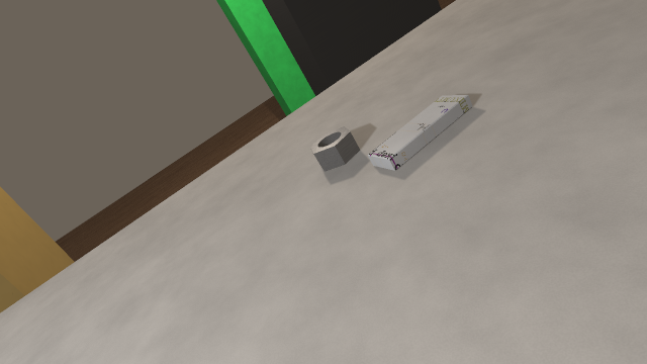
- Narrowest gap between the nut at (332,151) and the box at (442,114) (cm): 3.9 cm
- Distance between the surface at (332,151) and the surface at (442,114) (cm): 9.9 cm
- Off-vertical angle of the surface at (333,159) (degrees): 0 deg
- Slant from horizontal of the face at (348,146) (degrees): 90 deg
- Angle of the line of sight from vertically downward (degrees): 67 deg
